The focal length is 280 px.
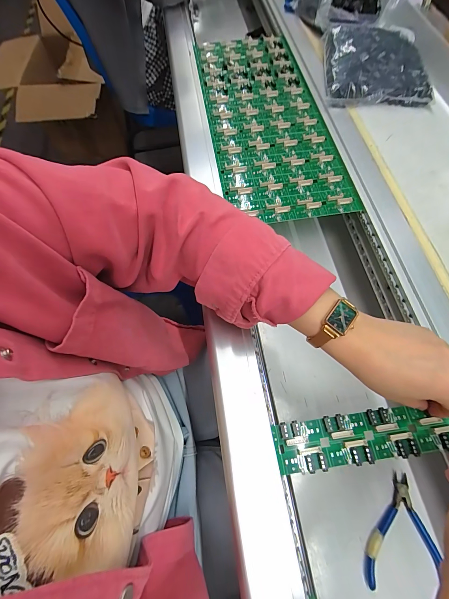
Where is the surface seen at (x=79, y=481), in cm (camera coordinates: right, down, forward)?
(-10.4, 13.0, 20.0)

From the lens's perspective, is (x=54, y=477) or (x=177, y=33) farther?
(x=177, y=33)

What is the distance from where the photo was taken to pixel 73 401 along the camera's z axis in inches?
8.33

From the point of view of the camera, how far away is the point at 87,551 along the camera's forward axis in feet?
0.627

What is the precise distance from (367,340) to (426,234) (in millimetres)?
222

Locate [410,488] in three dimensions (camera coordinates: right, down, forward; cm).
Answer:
(22.0, 22.3, 33.0)

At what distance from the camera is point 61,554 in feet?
0.588

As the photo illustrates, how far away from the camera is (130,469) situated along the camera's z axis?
0.773 ft

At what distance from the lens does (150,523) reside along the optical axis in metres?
0.281

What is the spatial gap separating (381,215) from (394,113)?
21.2 centimetres

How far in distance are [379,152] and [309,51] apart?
308mm

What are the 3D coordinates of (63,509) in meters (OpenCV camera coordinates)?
(-0.109, 0.142, 0.188)

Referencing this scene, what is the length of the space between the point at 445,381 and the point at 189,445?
0.312 metres

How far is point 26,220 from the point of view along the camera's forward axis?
0.170 m

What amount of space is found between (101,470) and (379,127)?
56.0 centimetres

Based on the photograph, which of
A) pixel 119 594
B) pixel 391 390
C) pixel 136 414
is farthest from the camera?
pixel 136 414

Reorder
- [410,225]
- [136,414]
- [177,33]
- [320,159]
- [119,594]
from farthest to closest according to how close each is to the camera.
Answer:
[177,33]
[320,159]
[410,225]
[136,414]
[119,594]

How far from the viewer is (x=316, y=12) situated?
519 millimetres

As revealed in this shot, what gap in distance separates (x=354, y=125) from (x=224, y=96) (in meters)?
0.224

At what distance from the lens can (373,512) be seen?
0.328 m

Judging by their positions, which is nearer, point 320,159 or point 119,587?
point 119,587

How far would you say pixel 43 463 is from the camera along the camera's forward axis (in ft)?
0.574
